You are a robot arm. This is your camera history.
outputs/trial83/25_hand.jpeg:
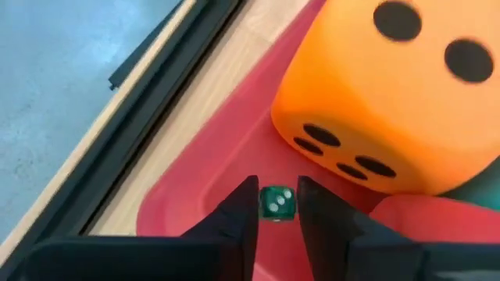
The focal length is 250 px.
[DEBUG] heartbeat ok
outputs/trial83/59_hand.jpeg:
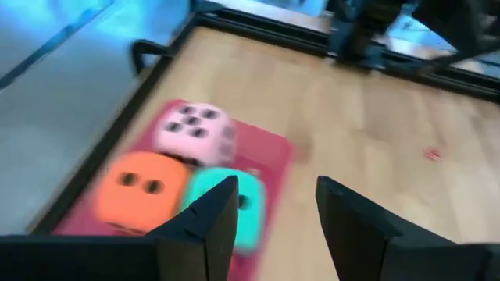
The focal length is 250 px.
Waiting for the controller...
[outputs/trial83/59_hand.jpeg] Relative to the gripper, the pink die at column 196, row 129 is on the left.
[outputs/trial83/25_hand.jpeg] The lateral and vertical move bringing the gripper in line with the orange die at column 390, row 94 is 33 millimetres right and 43 millimetres up.
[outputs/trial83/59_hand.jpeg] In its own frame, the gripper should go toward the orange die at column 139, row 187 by 123 millimetres left and 72 millimetres down.
